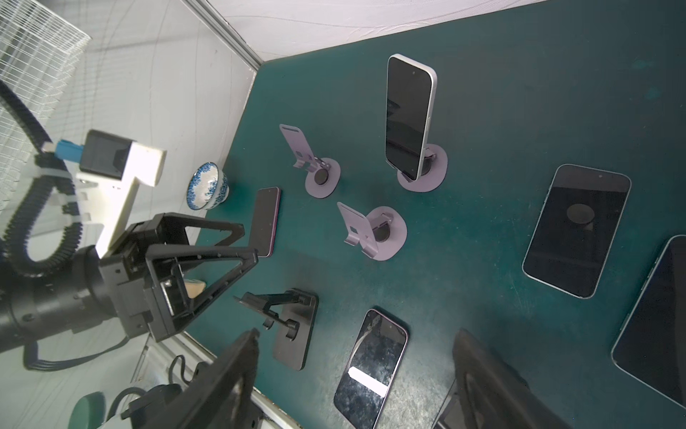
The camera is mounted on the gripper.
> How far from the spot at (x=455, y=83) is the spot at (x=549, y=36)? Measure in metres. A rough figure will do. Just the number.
0.15
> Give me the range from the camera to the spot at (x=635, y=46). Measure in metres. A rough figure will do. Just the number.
0.32
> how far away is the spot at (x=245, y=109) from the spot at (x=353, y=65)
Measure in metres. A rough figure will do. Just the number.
0.37
